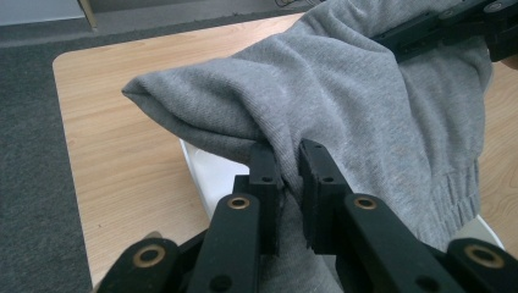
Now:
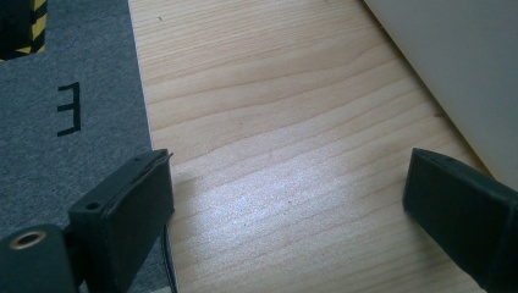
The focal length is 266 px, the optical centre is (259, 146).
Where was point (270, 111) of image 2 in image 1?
hidden
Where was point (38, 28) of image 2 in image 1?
out of view
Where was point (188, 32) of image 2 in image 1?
[116, 235]
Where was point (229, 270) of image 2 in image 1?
out of view
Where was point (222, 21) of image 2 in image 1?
[136, 225]
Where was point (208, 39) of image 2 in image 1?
[127, 239]
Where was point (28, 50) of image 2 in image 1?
out of view
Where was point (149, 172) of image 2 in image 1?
on the gripper
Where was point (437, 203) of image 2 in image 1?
on the gripper
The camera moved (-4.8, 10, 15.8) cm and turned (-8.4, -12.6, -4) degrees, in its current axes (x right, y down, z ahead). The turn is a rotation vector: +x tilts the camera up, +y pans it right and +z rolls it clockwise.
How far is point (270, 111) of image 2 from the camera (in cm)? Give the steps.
Match in image 1: hidden, so can't triangulate
Depth by eye ~ 11.8 cm
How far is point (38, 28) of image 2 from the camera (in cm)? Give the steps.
Match in image 1: out of view, so can't triangulate
Depth by eye ~ 99.2 cm
